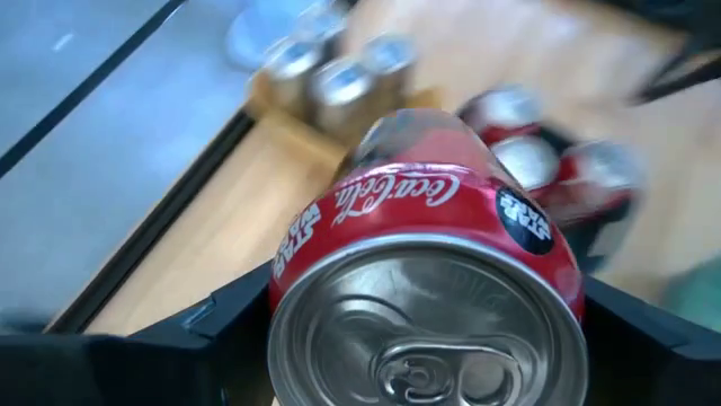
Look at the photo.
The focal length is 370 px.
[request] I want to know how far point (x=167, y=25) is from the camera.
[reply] 1.65m
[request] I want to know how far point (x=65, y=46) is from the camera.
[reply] 1.64m
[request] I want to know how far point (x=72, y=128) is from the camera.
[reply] 1.45m
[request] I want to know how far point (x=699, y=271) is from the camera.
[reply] 0.38m
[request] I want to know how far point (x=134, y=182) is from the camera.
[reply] 1.38m
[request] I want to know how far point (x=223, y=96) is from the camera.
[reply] 1.51m
